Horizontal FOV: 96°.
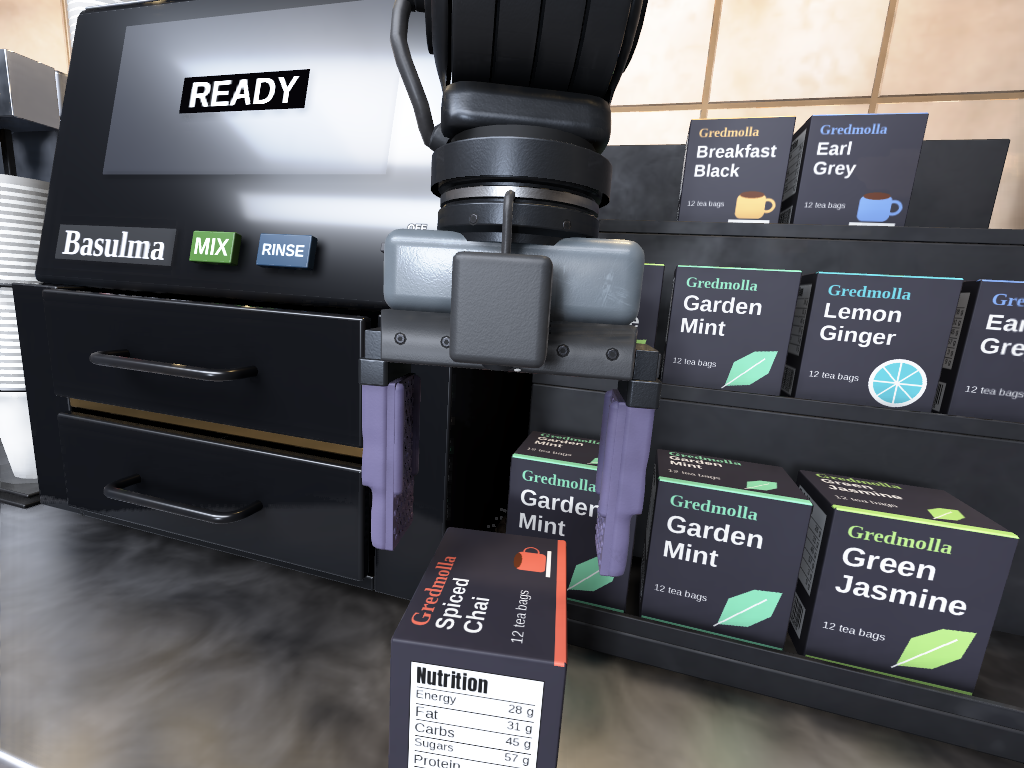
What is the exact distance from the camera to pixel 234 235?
1.137ft

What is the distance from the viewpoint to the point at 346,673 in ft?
0.93

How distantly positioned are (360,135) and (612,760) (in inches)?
16.37

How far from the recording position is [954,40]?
2.100ft

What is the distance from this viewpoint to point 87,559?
377 mm

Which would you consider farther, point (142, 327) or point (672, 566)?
point (142, 327)

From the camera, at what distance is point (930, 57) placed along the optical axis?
0.65 meters

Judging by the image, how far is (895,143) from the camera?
0.40m

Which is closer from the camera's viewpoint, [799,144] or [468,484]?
[468,484]

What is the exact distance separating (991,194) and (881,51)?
36.8cm

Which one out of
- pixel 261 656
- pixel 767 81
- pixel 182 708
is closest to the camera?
pixel 182 708

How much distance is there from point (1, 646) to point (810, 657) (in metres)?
0.49

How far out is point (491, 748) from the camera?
0.580 ft

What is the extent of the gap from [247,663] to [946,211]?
70.8 centimetres

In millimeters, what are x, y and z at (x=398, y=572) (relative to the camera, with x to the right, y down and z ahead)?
(-82, 136, 336)

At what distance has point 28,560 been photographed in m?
0.37

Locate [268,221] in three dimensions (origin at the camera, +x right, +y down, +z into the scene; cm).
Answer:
(-18.2, -12.2, 34.8)

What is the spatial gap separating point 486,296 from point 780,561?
25.8cm

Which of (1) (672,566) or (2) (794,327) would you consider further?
(2) (794,327)

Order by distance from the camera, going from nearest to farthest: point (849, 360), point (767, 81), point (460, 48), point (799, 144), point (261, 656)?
point (460, 48), point (261, 656), point (849, 360), point (799, 144), point (767, 81)

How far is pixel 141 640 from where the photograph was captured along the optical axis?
0.979 feet

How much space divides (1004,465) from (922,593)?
0.430 ft

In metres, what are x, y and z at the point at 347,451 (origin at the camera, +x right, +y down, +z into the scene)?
(-0.117, 0.048, 0.331)
